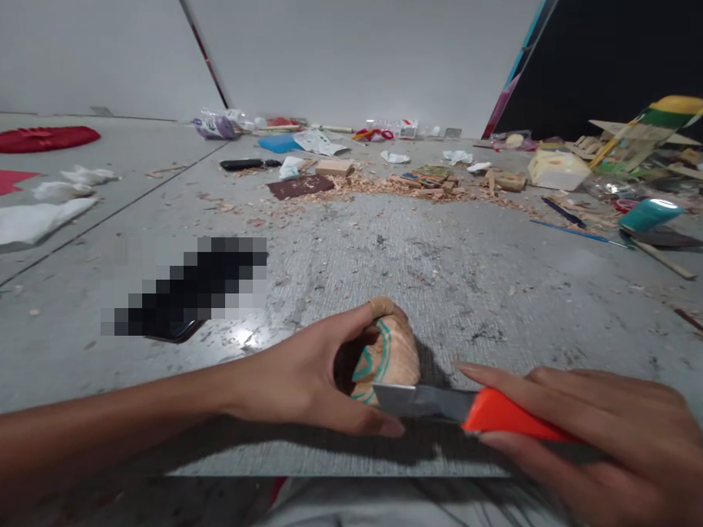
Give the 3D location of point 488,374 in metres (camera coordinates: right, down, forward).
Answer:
(0.081, 0.087, 0.139)

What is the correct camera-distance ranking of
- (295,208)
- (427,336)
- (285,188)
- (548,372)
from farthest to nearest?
(285,188) → (295,208) → (427,336) → (548,372)

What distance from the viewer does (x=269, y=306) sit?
294 millimetres

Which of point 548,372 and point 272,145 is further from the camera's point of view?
point 272,145

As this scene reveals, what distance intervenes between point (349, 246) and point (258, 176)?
33.7cm

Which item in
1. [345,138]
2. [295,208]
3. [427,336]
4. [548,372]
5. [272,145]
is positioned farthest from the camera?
[345,138]

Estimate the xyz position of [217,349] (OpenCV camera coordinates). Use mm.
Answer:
(-127, 109, 259)

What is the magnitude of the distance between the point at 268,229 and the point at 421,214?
0.259 meters

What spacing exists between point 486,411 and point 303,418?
100mm

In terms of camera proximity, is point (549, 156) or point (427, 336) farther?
point (549, 156)

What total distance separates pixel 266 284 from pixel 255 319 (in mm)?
60

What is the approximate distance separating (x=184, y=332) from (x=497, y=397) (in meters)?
0.285

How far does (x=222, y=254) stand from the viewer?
1.185ft

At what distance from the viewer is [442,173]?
1.781 ft

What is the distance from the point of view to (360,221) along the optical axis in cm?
41.8

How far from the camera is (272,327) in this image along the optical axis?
274 millimetres

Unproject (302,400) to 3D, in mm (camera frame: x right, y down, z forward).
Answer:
(-26, 102, 145)

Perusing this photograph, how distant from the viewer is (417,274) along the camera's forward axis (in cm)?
32.2

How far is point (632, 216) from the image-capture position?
1.288ft

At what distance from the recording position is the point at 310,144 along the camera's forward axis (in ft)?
2.220

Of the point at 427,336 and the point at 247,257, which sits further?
the point at 247,257

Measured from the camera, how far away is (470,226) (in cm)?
40.3

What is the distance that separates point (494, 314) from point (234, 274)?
0.321m
